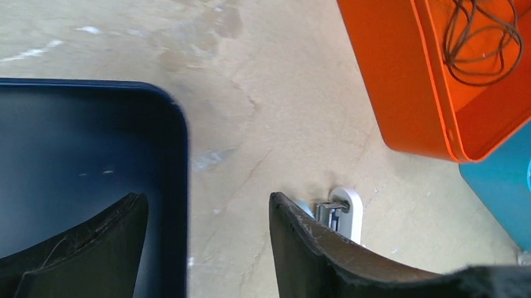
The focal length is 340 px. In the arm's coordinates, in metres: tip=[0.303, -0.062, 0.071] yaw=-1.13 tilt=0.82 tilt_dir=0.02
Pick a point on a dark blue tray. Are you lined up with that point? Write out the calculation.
Dark blue tray: pixel (16, 153)
Spot straight below the gripper: (175, 179)
Gap right in the picture ≈ -0.078 m
Gap up in the picture ≈ 0.017 m
Picture right, in the arm's axes = (cos(yaw), sin(yaw)) = (cos(-1.13), sin(-1.13)) = (0.427, -0.904)
Picture up, in the arm's axes = (-sin(yaw), cos(yaw)) = (0.904, 0.427)
Move = gap right × picture right + gap up × picture up = -0.078 × (0.427, -0.904) + 0.017 × (0.904, 0.427) = (-0.018, 0.078) m
Target = tip + move = (0.303, -0.062) + (-0.018, 0.078) = (0.285, 0.016) m
Distance to move = √((-0.018)² + 0.078²) = 0.080 m
Lined up (within 0.02 m)? 0.080 ≥ 0.02, so no
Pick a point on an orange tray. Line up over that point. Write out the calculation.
Orange tray: pixel (445, 119)
Spot straight below the gripper: (175, 179)
Gap right in the picture ≈ 0.159 m
Gap up in the picture ≈ 0.034 m
Picture right, in the arm's axes = (cos(yaw), sin(yaw)) = (cos(-1.13), sin(-1.13)) = (0.427, -0.904)
Picture up, in the arm's axes = (-sin(yaw), cos(yaw)) = (0.904, 0.427)
Move = gap right × picture right + gap up × picture up = 0.159 × (0.427, -0.904) + 0.034 × (0.904, 0.427) = (0.099, -0.129) m
Target = tip + move = (0.303, -0.062) + (0.099, -0.129) = (0.402, -0.191) m
Distance to move = √(0.099² + (-0.129)²) = 0.163 m
Lined up before the move (within 0.02 m)? 0.163 ≥ 0.02, so no
